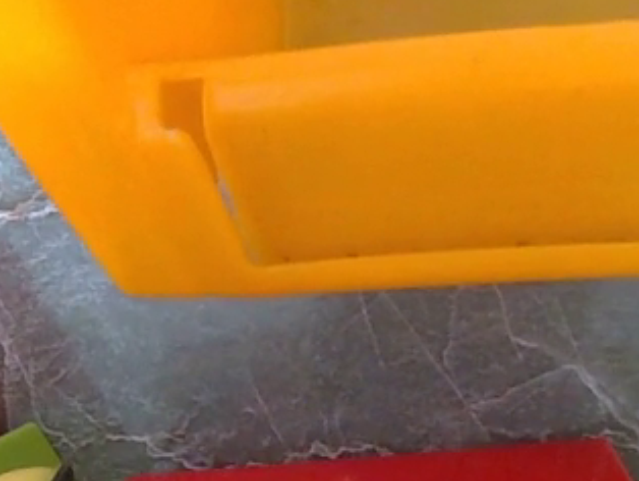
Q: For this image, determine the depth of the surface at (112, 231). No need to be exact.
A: 3 inches
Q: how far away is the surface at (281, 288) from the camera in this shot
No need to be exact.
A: 3 inches
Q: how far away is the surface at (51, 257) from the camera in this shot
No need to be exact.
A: 5 inches
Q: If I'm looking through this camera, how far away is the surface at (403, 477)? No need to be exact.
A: 4 inches
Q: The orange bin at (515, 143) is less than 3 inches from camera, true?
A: Yes
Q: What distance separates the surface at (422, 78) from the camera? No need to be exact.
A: 2 inches
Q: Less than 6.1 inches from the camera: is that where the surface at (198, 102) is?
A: Yes
